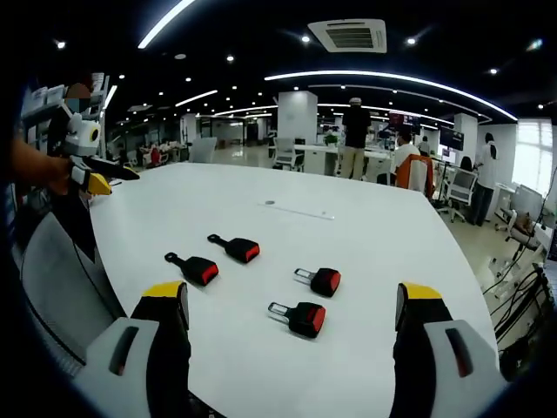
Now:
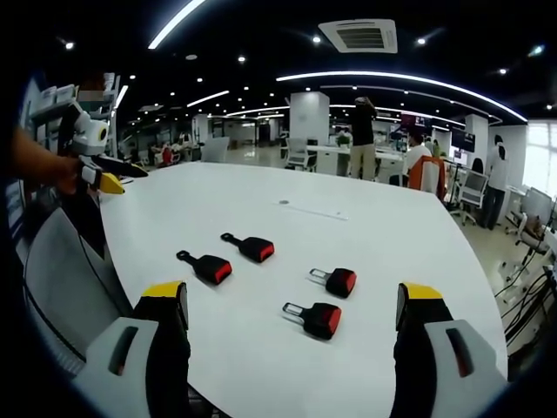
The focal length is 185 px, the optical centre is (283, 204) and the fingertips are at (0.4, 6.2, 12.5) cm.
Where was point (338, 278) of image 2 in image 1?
[322, 277]
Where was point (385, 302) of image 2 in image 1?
[370, 301]
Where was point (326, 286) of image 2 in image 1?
[311, 285]
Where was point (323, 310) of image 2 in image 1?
[307, 309]
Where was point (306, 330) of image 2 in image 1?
[292, 329]
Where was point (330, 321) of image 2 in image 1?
[314, 320]
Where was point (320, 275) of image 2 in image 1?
[305, 275]
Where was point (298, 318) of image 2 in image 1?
[283, 317]
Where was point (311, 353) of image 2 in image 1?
[299, 353]
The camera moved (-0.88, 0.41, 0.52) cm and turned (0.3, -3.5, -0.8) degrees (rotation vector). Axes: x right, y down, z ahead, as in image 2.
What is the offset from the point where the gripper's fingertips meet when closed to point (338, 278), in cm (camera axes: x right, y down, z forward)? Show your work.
Same point in image 1: (322, 277)
Lens distortion: small
Without the rotation = (322, 277) rotated by (-0.3, 3.5, 0.8) degrees = (333, 280)
Parallax in x = 333 − 338 = -5 px, too small to triangulate
Depth ≈ 30.0 cm
Right of the camera ≈ 9.7 cm
Down from the camera ≈ 13.2 cm
From the fingertips = (right, down, depth) − fingertips = (9.7, 13.2, 30.0) − (0.4, 6.2, 12.5) = (9.3, 7.0, 17.5) cm
If I closed now, would that point be between the fingertips? no
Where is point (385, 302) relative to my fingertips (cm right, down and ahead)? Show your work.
Same point in image 1: (370, 301)
Lens distortion: too large to triangulate
Depth ≈ 26.0 cm
Right of the camera ≈ 18.2 cm
Down from the camera ≈ 17.7 cm
From the fingertips = (right, down, depth) − fingertips = (18.2, 17.7, 26.0) − (0.4, 6.2, 12.5) = (17.8, 11.5, 13.5) cm
If I closed now, would that point be between the fingertips? no
